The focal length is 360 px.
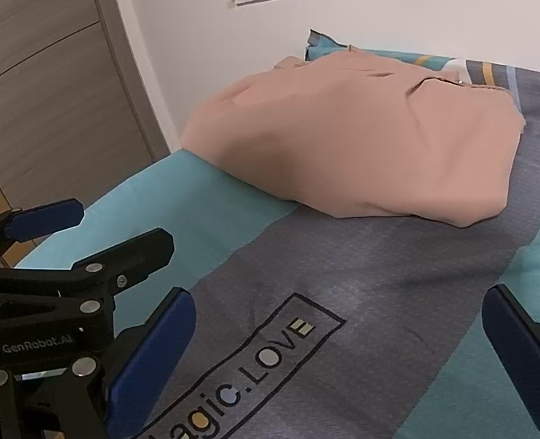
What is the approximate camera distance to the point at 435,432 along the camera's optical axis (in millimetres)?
126

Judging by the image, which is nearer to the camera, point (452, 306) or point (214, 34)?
point (452, 306)

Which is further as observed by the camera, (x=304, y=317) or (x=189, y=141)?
(x=189, y=141)

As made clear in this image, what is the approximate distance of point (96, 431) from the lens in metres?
0.06

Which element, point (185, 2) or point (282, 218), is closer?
point (282, 218)

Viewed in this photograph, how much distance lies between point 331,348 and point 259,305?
0.190 ft

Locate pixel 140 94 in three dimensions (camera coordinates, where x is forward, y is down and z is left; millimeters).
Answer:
(1179, -431, 476)

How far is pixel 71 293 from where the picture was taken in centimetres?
11.5

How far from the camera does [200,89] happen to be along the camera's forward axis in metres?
0.93

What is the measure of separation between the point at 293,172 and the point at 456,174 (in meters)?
0.12

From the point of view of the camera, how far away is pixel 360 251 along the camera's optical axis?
0.758 ft

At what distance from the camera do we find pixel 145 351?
0.270 ft

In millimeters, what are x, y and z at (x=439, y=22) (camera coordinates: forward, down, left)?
(326, -220, -181)

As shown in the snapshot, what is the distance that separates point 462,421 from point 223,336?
5.57 inches

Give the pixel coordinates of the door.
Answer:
[15, 6]

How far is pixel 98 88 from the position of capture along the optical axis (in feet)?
3.60

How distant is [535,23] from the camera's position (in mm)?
235

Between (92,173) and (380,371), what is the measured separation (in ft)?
4.19
